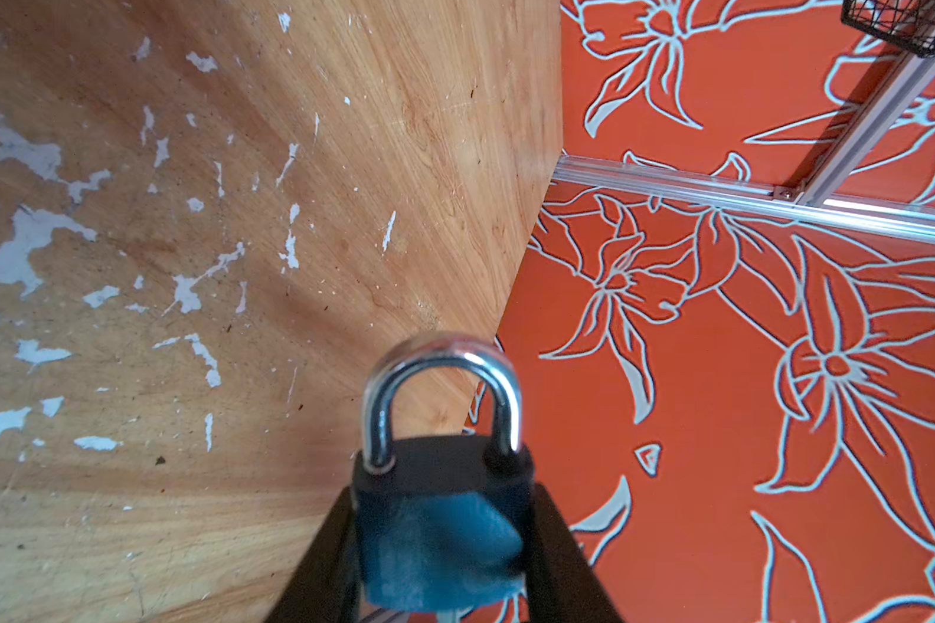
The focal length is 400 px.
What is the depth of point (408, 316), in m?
0.35
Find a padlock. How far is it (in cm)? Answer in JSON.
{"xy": [439, 492], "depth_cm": 7.7}
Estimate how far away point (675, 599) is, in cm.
50.3
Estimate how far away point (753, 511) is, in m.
0.52
